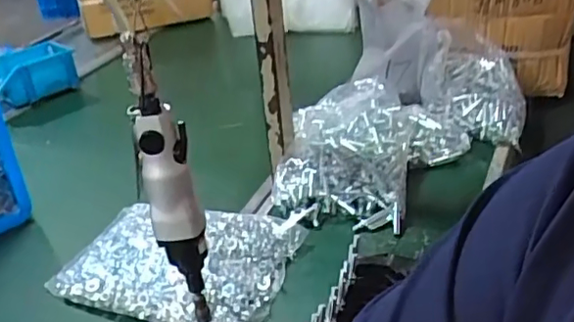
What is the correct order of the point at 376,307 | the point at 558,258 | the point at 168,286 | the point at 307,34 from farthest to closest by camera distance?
the point at 307,34 → the point at 168,286 → the point at 376,307 → the point at 558,258

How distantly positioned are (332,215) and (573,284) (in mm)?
580

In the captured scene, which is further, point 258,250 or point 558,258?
point 258,250

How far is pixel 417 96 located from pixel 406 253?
1.235ft

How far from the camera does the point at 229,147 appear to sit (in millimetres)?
1035

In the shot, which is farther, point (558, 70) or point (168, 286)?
point (558, 70)

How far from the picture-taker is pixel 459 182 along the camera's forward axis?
0.911 metres

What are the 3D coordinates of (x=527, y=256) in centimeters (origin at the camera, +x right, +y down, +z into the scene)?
(10.0, 4.0, 25.0)

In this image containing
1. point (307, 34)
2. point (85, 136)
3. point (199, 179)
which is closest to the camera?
point (199, 179)

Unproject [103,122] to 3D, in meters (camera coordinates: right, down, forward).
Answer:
(-0.394, -0.082, 1.276)

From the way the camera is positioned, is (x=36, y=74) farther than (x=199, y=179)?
Yes

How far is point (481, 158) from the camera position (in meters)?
0.956

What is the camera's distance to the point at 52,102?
1307mm

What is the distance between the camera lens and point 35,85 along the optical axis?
1276 millimetres

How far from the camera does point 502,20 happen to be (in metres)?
1.051

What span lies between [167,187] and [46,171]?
792 millimetres

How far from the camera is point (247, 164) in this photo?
3.396 feet

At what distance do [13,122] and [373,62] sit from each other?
0.755 m

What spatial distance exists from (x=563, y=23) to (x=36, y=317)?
0.960 m

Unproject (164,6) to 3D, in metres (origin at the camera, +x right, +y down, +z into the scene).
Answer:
(-0.358, -0.449, 1.753)

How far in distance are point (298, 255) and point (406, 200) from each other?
187 millimetres

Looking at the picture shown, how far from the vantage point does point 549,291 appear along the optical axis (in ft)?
0.803

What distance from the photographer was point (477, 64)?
106.2cm
